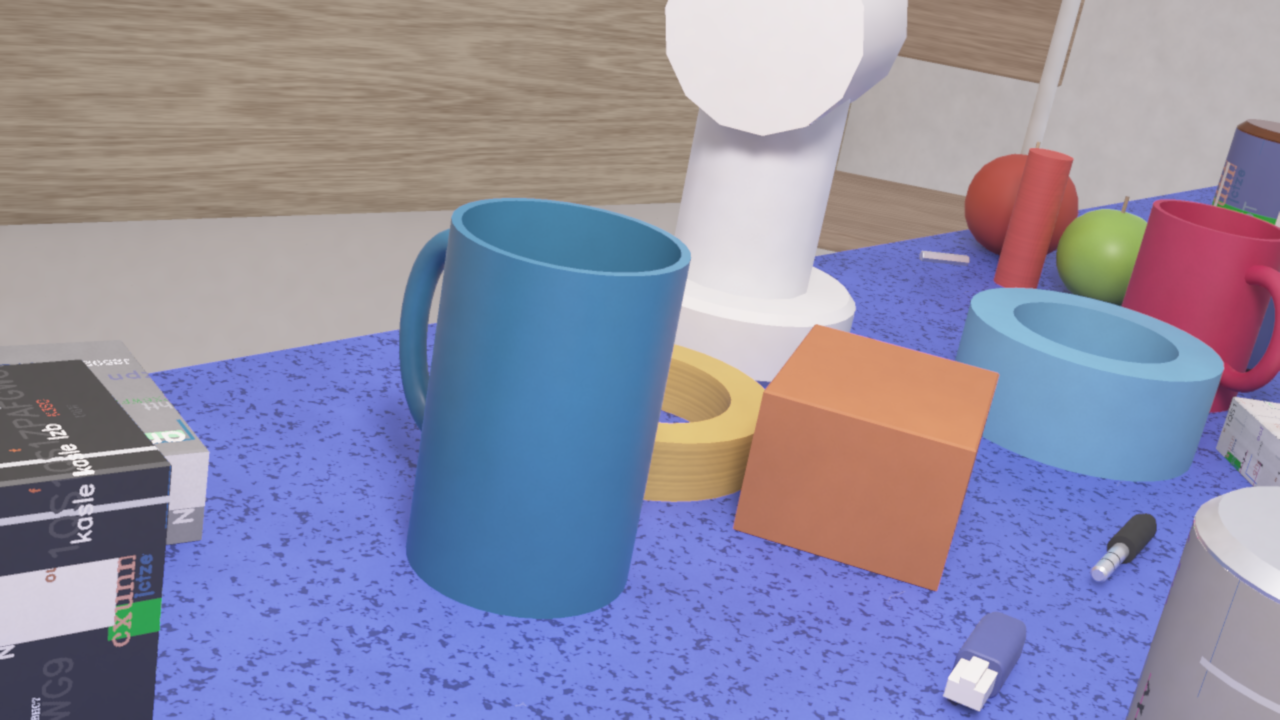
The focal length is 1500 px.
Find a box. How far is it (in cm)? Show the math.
Pixel: (865, 454)
Edge pixels: (756, 423), (968, 482)
Size in pixels = √((968 - 756)² + (482 - 423)²) = 220 px
True size ≈ 7.5 cm
Depth = focal length · true size / size in pixels = 1500 · 7.5 / 220 = 51.1 cm
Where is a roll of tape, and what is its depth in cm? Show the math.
Pixel: (1087, 391)
Edge pixels: (958, 348), (1205, 421)
Size in pixels = √((1205 - 958)² + (421 - 348)²) = 258 px
True size ≈ 11.2 cm
Depth = focal length · true size / size in pixels = 1500 · 11.2 / 258 = 65.1 cm
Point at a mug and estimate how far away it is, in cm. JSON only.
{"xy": [1212, 285], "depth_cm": 74.2}
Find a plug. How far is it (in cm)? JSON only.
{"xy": [1125, 545], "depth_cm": 57.2}
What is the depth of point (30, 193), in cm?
289.9
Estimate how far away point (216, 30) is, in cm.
300.6
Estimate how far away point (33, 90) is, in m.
2.83
